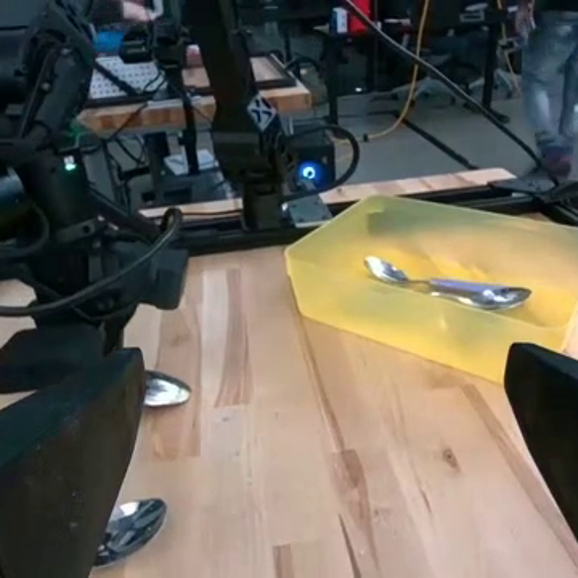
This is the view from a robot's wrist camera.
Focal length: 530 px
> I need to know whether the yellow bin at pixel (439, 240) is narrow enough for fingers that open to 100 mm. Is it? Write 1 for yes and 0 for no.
0
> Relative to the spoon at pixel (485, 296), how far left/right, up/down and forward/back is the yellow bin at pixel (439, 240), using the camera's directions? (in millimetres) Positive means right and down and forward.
(-17, -62, 95)
